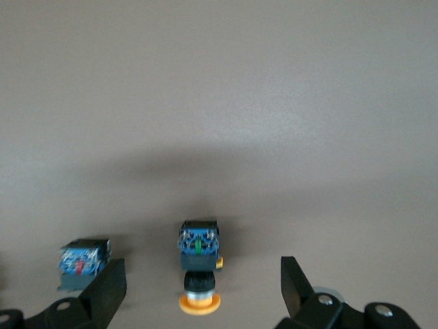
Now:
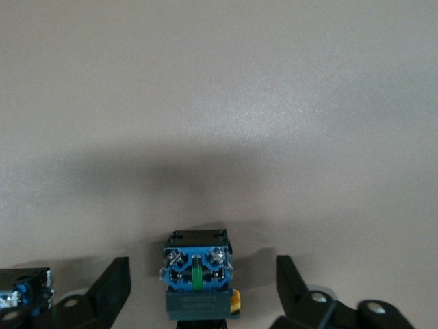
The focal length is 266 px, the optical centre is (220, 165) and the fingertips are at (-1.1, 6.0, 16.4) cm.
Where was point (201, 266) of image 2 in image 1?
[201, 240]
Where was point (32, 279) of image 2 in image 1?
[101, 244]
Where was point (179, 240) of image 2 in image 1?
[188, 226]
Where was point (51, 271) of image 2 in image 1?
[110, 241]
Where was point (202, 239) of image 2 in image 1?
[202, 225]
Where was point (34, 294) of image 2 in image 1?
[103, 253]
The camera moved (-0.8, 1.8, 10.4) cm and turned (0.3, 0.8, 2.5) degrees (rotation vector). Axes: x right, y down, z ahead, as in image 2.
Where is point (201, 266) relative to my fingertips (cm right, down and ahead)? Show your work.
In image 1: (201, 240)
Lens distortion: small
With the camera's turn undone = (201, 240) rotated by (-0.3, -0.8, -2.5) degrees = (201, 242)
Disparity in y = 242 - 266 = -24 px
Pixels from centre = 242 - 165 = 77 px
Depth = (focal length * move down - pixels from centre * move ahead) / disparity = (266 * 1.8 - 77 * 10.4) / (-24) = (478.8 - 800.8) / (-24) = -322 / (-24) = 13.4 cm
Right of the camera = (x - centre x) * depth / focal length = (201 - 220) * 13.4 / 266 = -1.0 cm
Down from the camera = (y - centre y) * depth / focal length = (266 - 165) * 13.4 / 266 = 5.1 cm
Offset = (right, down, depth) - fingertips = (-1.0, 5.1, 13.4) - (-1.1, 6.0, 16.4) = (0.1, -0.9, -3.0) cm
Between the fingers? maybe
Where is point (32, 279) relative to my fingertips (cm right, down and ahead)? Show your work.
In image 1: (101, 244)
Lens distortion: small
With the camera's turn undone = (101, 244) rotated by (-0.3, -0.8, -2.5) degrees = (100, 251)
Disparity in x = 100 - 32 = 68 px
Pixels from centre = 100 - 220 = -120 px
Depth = (focal length * move right - pixels from centre * move ahead) / disparity = (266 * (-0.8) - (-120) * 10.4) / 68 = (-212.8 - (-1248)) / 68 = 1035.2 / 68 = 15.2 cm
Right of the camera ~ -10.9 cm
Down from the camera ~ 6.6 cm
Offset = (right, down, depth) - fingertips = (-10.9, 6.6, 15.2) - (-1.1, 6.0, 16.4) = (-9.8, 0.6, -1.2) cm
Between the fingers? no
